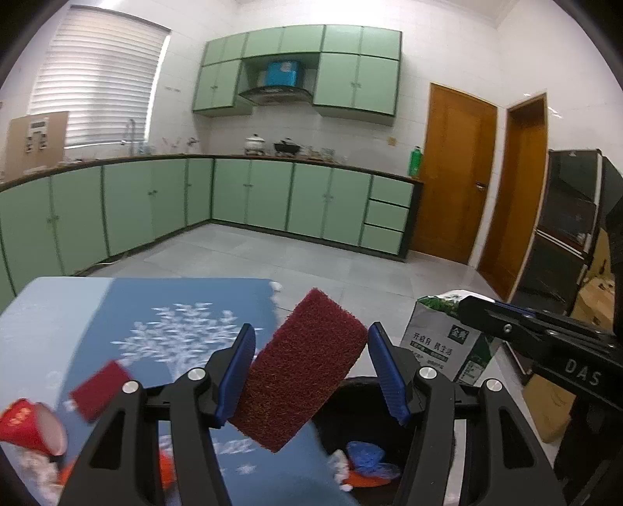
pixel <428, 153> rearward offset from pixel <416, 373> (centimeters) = 207.0
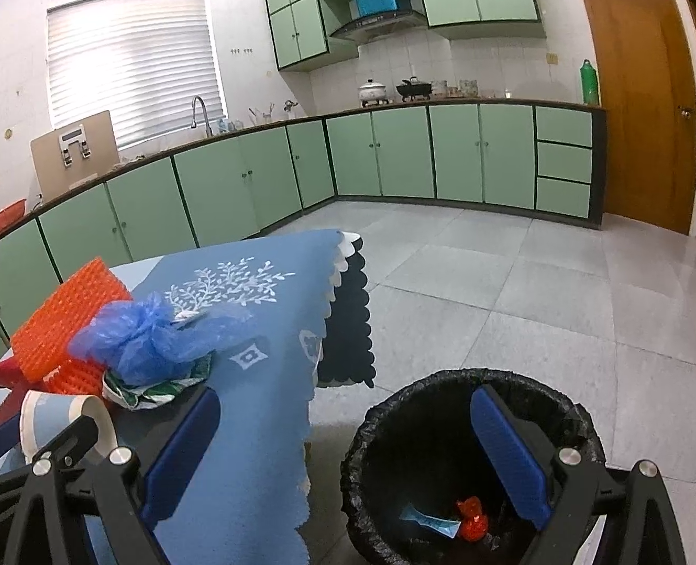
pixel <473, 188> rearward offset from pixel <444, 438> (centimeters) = 151.4
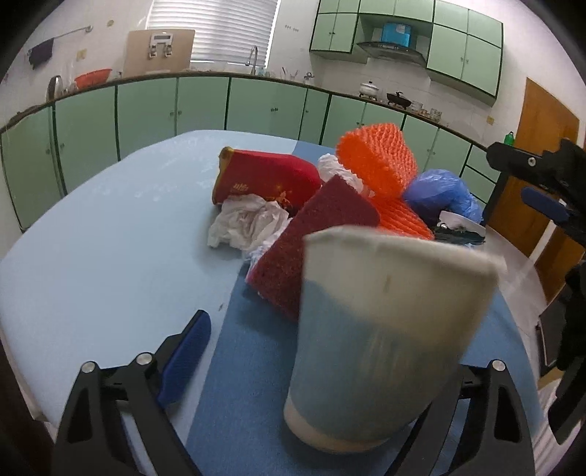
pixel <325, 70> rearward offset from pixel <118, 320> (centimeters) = 232.9
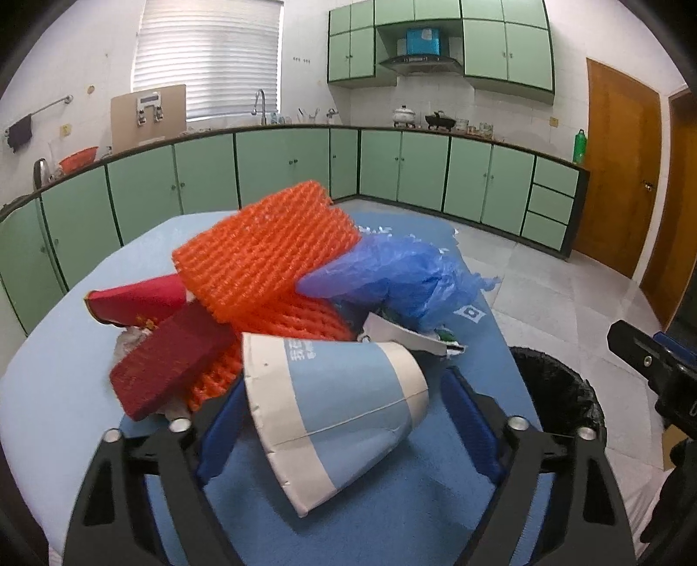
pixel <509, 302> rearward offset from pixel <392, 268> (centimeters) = 96.7
